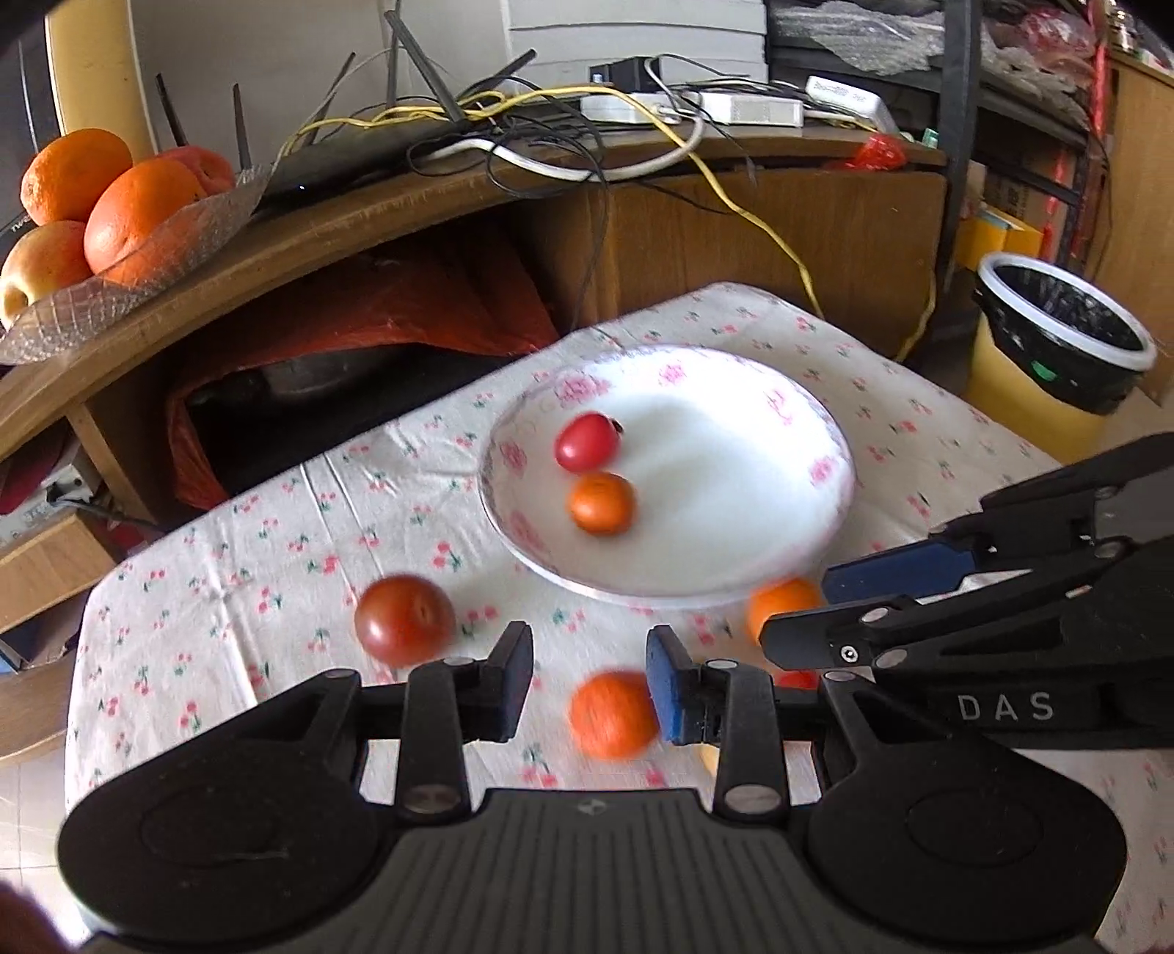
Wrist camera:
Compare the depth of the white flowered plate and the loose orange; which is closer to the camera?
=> loose orange
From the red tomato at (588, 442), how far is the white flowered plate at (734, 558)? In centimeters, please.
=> 9.1
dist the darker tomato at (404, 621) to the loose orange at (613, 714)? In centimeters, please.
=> 8.7
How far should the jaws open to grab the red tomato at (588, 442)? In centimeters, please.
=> 3.1
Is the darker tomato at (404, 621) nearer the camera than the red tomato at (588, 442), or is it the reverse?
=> darker tomato
